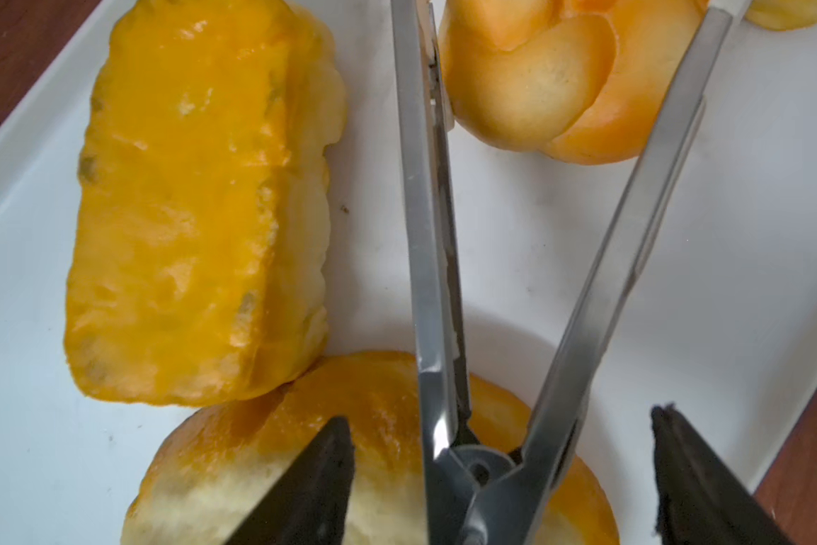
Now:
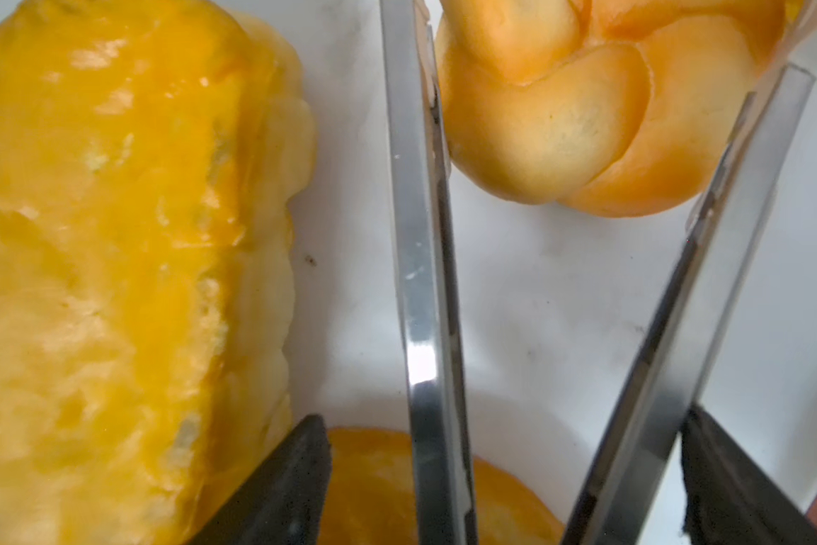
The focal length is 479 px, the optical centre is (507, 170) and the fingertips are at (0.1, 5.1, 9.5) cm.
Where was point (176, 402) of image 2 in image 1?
[240, 280]
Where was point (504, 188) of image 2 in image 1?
[495, 135]
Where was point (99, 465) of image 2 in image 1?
[185, 330]
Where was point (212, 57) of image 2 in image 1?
[268, 28]
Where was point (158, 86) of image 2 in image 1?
[231, 51]
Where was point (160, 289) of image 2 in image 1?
[230, 198]
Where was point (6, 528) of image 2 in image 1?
[119, 373]
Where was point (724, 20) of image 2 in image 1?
out of view
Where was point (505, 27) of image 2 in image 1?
[491, 2]
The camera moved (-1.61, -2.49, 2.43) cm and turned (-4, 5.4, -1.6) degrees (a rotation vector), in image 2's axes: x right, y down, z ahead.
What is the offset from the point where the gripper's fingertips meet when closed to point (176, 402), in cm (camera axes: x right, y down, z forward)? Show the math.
Match in image 1: (240, 280)
Lens distortion: small
Without the rotation = (240, 280) rotated by (4, -5.4, 1.6) degrees = (179, 242)
Shift in y = 242 - 402 = -160 px
Pixels from centre = 242 - 170 = 72 px
Depth = (focal length * move down - pixels from centre * move ahead) / shift = (479 * (-2.49) - 72 * 2.43) / (-160) = (-1192.71 - 174.96) / (-160) = -1367.67 / (-160) = 8.5 cm
Right of the camera ≈ -5.9 cm
Down from the camera ≈ 3.8 cm
Offset = (right, down, depth) - fingertips = (-5.9, 3.8, 8.5) - (0.1, 5.1, 9.5) = (-6.0, -1.3, -1.0) cm
Between the fingers? no
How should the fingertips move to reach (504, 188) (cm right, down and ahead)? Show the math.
Match in image 1: (495, 135)
Lens distortion: small
Without the rotation = (495, 135) rotated by (4, -5.4, 1.6) degrees = (451, 100)
Shift in y = 100 - 188 = -88 px
Pixels from centre = 100 - 170 = -70 px
Depth = (focal length * move down - pixels from centre * move ahead) / shift = (479 * (-2.49) - (-70) * 2.43) / (-88) = (-1192.71 - (-170.1)) / (-88) = -1022.61 / (-88) = 11.6 cm
Right of the camera = (x - centre x) * depth / focal length = (504 - 507) * 11.6 / 479 = -0.1 cm
Down from the camera = (y - centre y) * depth / focal length = (188 - 170) * 11.6 / 479 = 0.4 cm
Offset = (right, down, depth) - fingertips = (-0.1, 0.4, 11.6) - (0.1, 5.1, 9.5) = (-0.2, -4.7, 2.1) cm
Between the fingers? no
